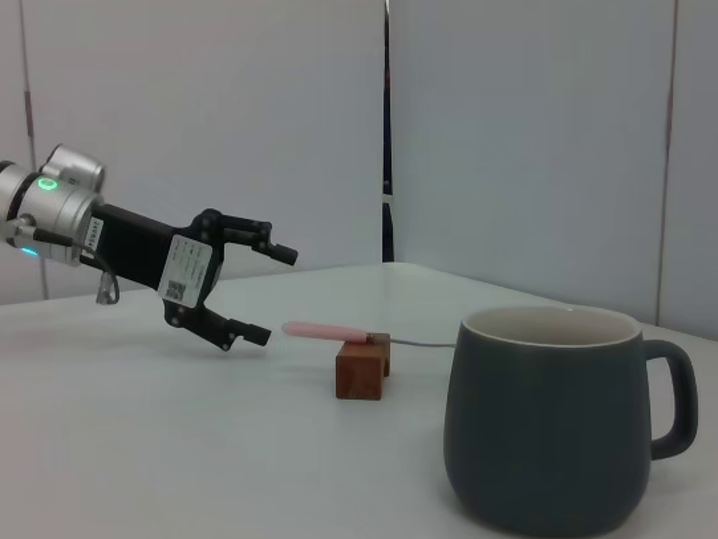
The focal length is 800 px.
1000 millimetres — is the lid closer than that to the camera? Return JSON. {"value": null}
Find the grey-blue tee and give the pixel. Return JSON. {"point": null}
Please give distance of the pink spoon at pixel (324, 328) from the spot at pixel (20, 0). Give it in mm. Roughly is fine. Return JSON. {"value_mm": 477}
